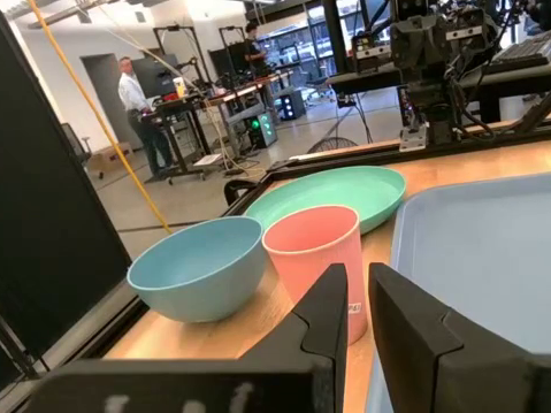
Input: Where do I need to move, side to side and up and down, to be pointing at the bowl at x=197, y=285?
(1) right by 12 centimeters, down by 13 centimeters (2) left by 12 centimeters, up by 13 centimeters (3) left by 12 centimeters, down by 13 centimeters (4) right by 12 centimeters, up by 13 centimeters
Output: (3) left by 12 centimeters, down by 13 centimeters
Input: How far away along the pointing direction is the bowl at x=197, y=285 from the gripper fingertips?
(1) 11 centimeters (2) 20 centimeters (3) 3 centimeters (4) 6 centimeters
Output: (2) 20 centimeters
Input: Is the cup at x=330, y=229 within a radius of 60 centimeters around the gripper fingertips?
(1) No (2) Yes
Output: (2) Yes
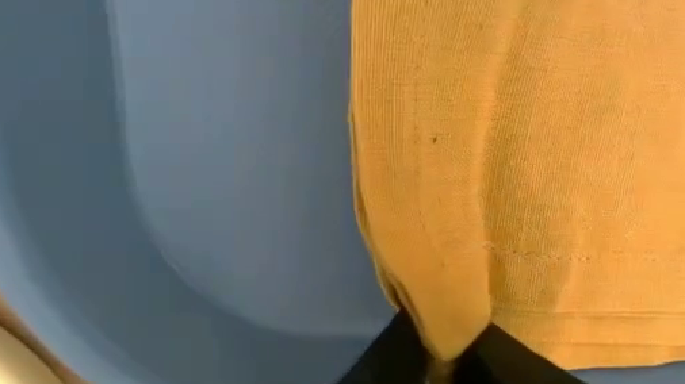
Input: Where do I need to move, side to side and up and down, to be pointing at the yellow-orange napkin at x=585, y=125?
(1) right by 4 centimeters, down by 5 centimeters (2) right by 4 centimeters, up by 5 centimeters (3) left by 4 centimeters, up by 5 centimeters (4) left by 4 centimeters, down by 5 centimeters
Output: (2) right by 4 centimeters, up by 5 centimeters
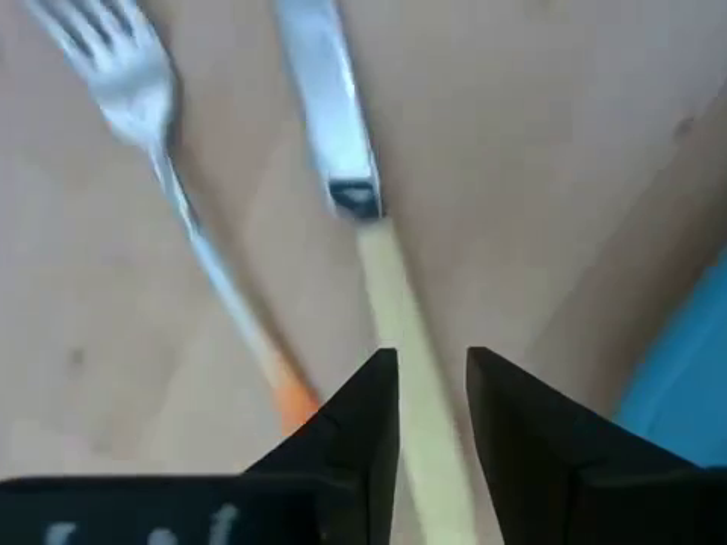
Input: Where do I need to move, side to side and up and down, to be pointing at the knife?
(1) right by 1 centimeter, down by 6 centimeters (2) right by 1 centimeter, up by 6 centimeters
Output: (1) right by 1 centimeter, down by 6 centimeters
